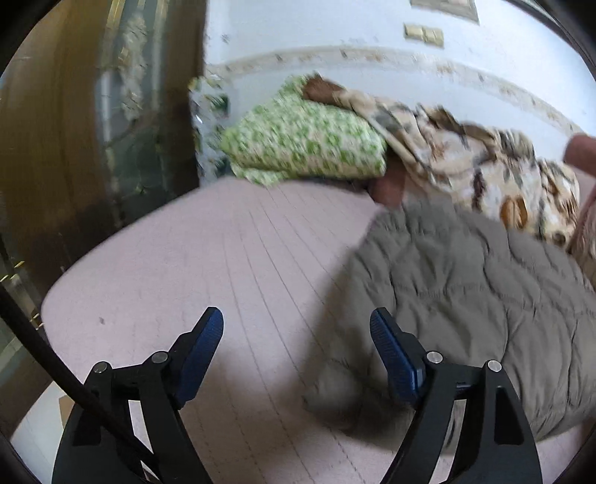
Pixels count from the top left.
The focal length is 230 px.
Operator: For the log: distance between the green patterned pillow located at 306,145 and the pink mattress located at 209,268?
1. 9.3 inches
2. 17.2 inches
Robot: 2.
Operator: For the log: distance between the grey quilted coat located at 473,298 and point 200,226?
1. 18.5 inches
2. 9.9 inches
Robot: 1.
Operator: For the log: distance between point 171,183 and point 124,149?
1. 3.8 inches
2. 6.7 inches
3. 11.7 inches
4. 20.4 inches
Robot: 3.
Operator: For the log: distance between point 130,215 and point 399,84?
1. 48.1 inches
2. 102.8 inches
Robot: 1.
Operator: For the log: distance between point 239,89 and point 270,188?
1. 60.8 inches
2. 41.2 inches
3. 89.8 inches
4. 27.9 inches
Robot: 4.
Operator: How far is the grey quilted coat located at 473,298 from where the picture was taken?
1. 4.2 inches
2. 3.0 inches
3. 5.9 inches
4. 8.3 inches
Robot: 3.
